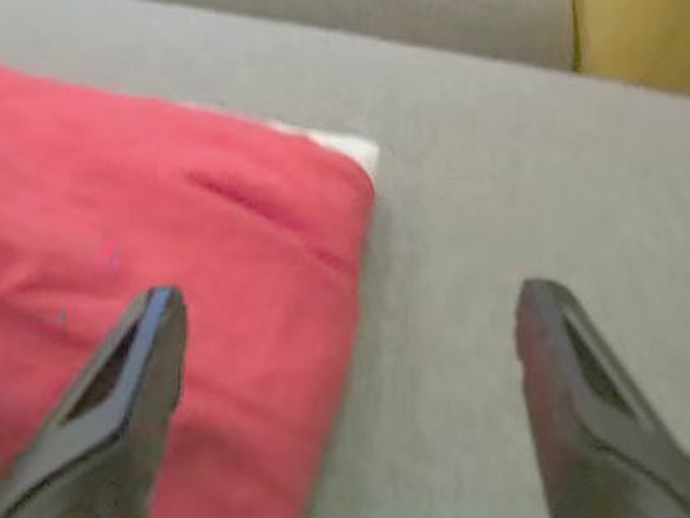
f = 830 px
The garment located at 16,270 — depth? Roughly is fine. 164 mm.
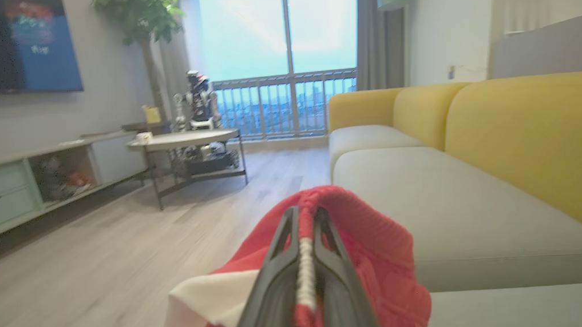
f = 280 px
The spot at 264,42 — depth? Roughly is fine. 3985 mm.
